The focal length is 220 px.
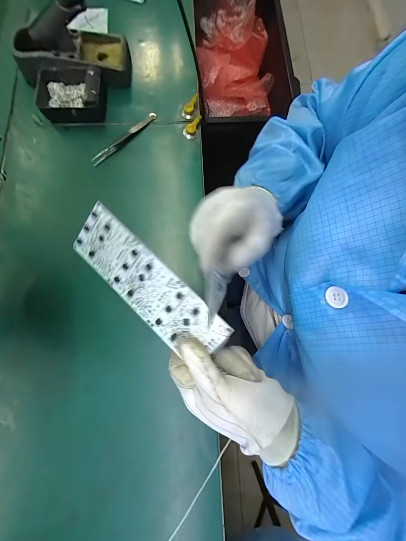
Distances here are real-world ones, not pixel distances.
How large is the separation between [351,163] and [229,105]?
2.448 ft

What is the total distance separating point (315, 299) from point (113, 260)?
0.22m

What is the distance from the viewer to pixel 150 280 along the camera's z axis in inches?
9.81

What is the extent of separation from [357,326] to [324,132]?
9.71 inches

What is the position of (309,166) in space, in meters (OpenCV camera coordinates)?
(0.137, -0.134, 0.289)

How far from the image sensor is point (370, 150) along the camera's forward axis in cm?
19.5

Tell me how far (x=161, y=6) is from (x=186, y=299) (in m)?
0.61

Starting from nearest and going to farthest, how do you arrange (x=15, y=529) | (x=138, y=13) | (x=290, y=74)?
(x=15, y=529)
(x=138, y=13)
(x=290, y=74)

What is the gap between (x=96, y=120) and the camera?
1.176 feet

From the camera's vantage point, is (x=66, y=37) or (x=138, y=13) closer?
(x=66, y=37)

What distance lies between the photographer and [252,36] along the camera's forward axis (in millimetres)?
743

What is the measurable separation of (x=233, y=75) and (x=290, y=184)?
2.637ft

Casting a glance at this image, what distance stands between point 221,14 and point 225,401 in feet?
3.71

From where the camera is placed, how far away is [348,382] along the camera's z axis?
0.613ft

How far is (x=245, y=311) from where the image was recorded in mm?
403

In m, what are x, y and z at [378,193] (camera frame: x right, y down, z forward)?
(0.157, -0.069, 0.200)

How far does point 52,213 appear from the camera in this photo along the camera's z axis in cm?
34.2

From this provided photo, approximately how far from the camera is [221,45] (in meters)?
0.81

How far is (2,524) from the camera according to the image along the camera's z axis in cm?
24.3

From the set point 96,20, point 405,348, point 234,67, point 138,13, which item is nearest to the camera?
point 405,348

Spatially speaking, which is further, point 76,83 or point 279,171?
point 76,83

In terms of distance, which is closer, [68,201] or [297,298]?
[297,298]

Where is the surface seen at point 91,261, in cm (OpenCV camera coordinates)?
(-13.7, -1.1, 27.4)
